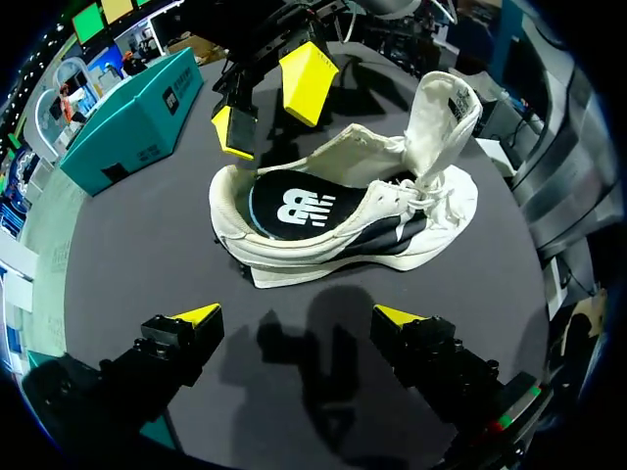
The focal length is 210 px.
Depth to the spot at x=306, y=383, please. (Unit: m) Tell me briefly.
Looking through the camera, the spot at x=306, y=383 is about 0.165 m away.
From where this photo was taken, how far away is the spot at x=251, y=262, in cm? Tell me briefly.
The spot at x=251, y=262 has a depth from the camera of 15.9 cm.
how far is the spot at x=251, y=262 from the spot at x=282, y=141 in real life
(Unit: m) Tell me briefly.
The spot at x=251, y=262 lies at a distance from the spot at x=282, y=141 of about 0.211 m.
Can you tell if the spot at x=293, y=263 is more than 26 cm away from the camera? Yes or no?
no
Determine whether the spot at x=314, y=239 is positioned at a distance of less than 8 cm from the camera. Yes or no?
no
